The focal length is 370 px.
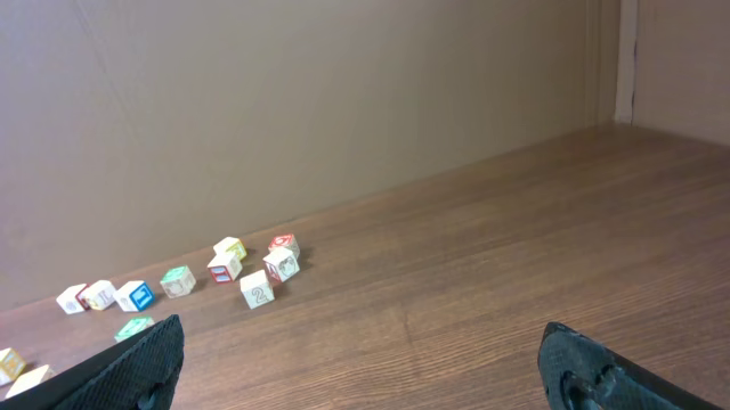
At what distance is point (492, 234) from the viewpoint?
1.456 ft

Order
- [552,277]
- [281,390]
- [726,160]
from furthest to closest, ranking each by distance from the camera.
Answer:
[726,160] > [552,277] > [281,390]

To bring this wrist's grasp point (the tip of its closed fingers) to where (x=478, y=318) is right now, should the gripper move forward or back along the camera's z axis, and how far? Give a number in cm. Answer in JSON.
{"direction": "forward", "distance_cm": 24.0}

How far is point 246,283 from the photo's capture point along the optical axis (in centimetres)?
43.7

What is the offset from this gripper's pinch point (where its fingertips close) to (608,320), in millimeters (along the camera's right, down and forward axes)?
(199, 59, 200)

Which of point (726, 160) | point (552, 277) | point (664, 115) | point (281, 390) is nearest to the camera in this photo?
point (281, 390)

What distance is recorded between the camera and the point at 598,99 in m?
0.636

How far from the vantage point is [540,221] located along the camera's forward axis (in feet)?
1.441

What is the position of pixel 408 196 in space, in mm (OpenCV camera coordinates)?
(76, -12, 591)

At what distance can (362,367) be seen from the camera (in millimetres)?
321

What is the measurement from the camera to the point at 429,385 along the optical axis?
11.33 inches

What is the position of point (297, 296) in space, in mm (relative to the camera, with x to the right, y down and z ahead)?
(-75, 109, 435)

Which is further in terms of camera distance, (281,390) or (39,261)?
(39,261)

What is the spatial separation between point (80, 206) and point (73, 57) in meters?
0.224

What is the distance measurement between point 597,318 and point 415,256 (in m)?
0.195

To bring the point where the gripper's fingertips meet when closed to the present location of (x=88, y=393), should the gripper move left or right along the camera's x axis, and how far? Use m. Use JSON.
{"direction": "left", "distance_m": 0.047}

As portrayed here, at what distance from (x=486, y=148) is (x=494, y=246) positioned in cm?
27.1

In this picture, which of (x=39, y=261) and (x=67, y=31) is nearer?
(x=67, y=31)

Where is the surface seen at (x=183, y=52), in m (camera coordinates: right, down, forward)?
(-0.246, -0.209, 0.506)

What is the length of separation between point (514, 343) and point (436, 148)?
1.266ft

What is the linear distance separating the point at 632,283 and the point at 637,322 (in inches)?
1.89

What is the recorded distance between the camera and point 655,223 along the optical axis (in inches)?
15.04

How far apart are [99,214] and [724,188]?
83.5 centimetres

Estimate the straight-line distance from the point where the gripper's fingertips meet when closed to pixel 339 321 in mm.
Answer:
297

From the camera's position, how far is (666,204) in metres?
0.405

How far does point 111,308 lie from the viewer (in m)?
0.528

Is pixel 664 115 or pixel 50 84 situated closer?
pixel 50 84
